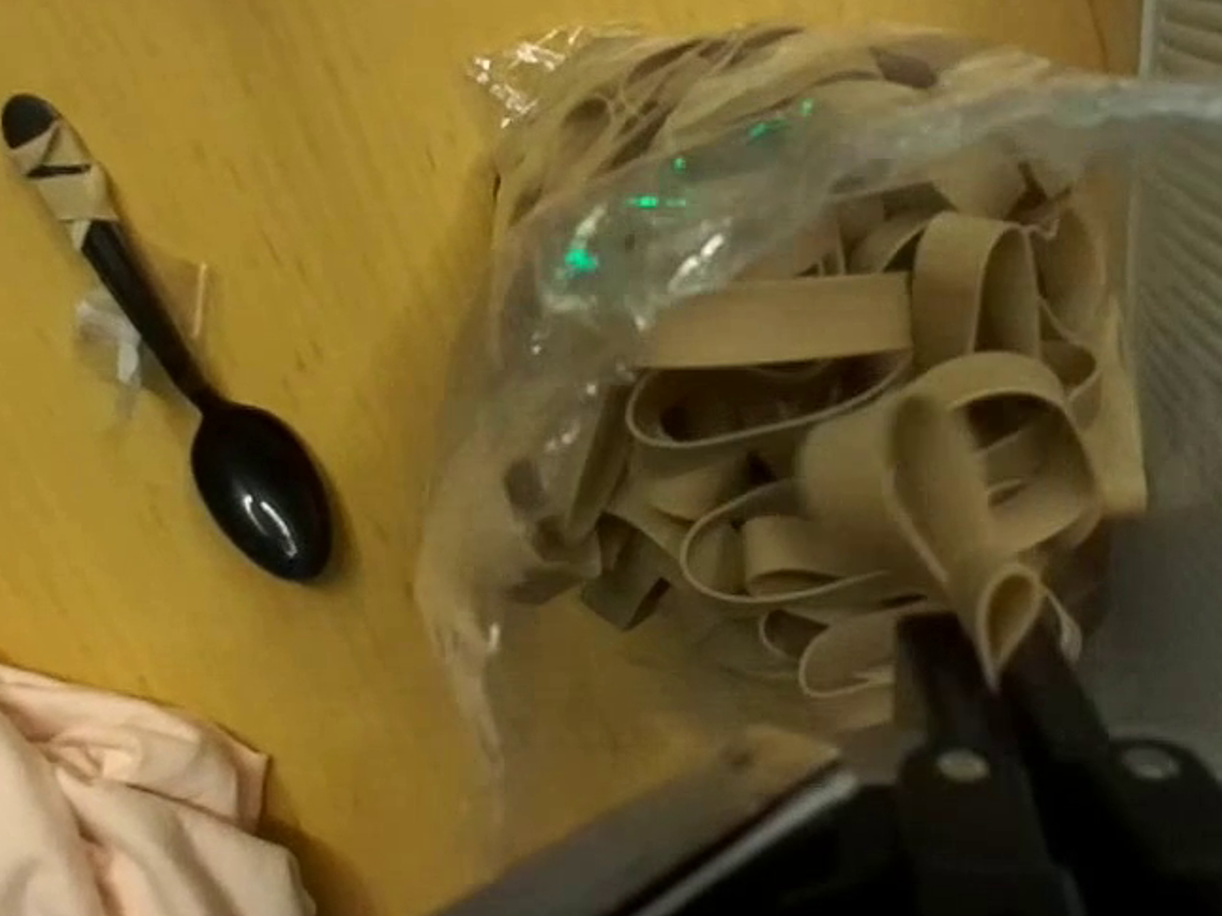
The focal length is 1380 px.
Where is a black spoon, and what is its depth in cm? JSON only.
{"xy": [255, 474], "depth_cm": 41.5}
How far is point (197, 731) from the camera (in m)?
0.447
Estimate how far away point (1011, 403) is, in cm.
24.4
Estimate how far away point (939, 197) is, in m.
0.243
